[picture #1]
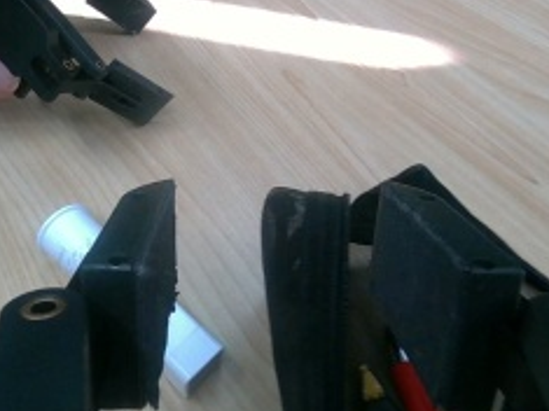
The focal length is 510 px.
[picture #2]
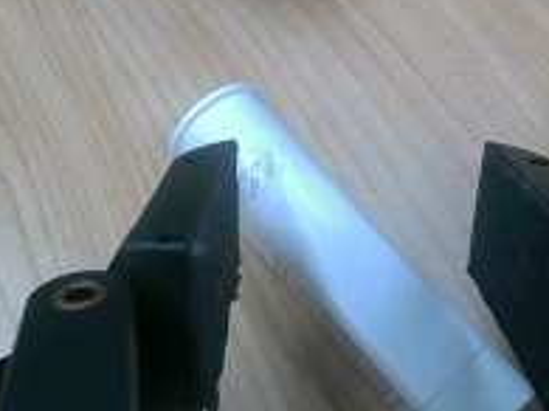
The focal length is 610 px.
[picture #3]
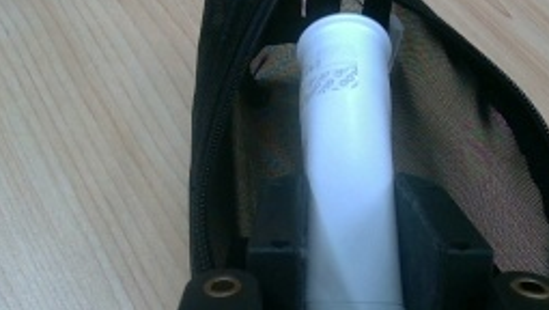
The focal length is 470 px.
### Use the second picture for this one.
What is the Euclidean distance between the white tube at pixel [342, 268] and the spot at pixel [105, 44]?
Estimated: 10.3 centimetres.

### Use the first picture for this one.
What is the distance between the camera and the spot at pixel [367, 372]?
It's 19.5 centimetres away.

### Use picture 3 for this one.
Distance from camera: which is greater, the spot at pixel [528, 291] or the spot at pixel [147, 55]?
The spot at pixel [147, 55].

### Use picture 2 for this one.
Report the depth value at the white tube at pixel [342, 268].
About 12.2 centimetres from the camera.

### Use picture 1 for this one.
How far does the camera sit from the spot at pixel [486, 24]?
36.8 centimetres, roughly.

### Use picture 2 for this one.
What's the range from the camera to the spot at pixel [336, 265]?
Approximately 12.2 centimetres.

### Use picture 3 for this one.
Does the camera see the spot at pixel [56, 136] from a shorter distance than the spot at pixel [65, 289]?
no

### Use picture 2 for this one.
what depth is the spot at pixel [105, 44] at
The spot at pixel [105, 44] sits about 17.8 centimetres away.

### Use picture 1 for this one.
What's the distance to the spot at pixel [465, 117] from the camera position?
30.4 centimetres or so.

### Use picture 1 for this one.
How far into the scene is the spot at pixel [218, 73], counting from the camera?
About 31.1 centimetres from the camera.

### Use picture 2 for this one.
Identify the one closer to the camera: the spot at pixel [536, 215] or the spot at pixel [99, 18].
The spot at pixel [536, 215], it seems.

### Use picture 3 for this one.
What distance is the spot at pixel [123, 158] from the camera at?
Approximately 19.0 centimetres.

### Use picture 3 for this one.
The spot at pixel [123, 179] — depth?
18.5 centimetres.

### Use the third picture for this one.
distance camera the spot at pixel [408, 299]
I'd say 8.6 centimetres.

